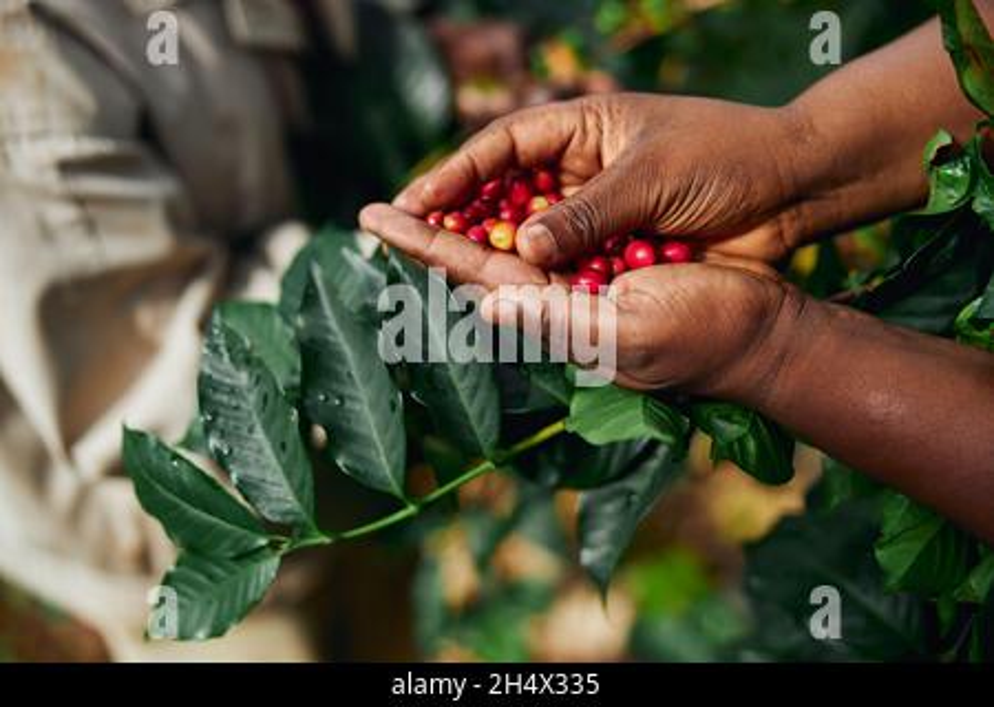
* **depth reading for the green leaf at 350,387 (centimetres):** 67.5
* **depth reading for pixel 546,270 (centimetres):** 66.2
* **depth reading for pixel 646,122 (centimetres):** 71.5
